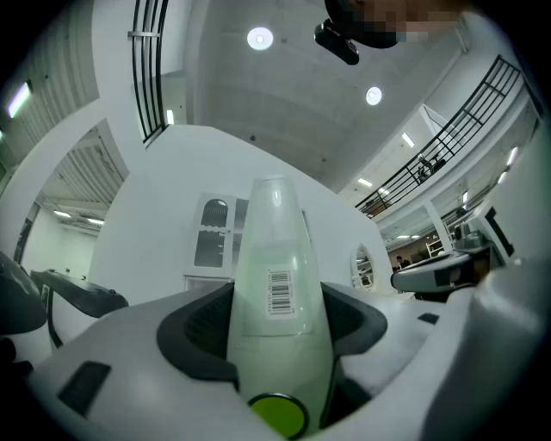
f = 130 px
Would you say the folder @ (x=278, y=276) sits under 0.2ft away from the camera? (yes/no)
no
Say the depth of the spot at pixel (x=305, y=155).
roughly 15.7ft
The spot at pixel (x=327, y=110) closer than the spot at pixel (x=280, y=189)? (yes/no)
no
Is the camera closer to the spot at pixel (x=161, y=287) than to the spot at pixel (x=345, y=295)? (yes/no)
no
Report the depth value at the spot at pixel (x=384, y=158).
roughly 11.5ft
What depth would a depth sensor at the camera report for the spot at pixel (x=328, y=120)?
roughly 11.8ft
